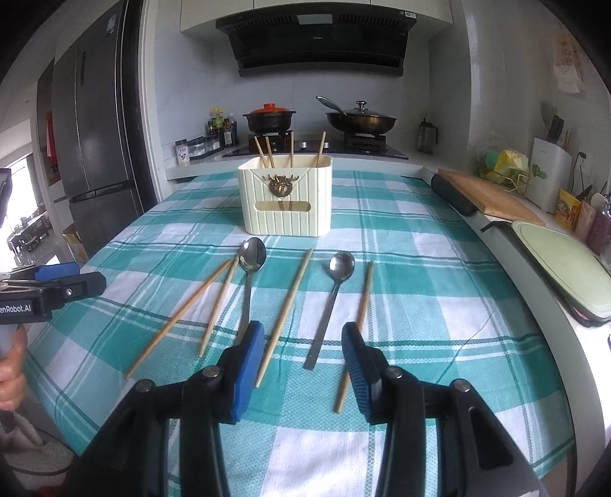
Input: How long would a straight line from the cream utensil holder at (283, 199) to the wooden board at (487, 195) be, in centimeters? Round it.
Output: Roughly 48 centimetres in a straight line.
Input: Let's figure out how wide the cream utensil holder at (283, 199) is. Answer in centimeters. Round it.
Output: Probably around 16 centimetres.
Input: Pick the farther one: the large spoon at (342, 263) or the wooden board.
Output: The wooden board is deeper.
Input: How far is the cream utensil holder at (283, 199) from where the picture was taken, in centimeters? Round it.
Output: 38 centimetres from the camera.
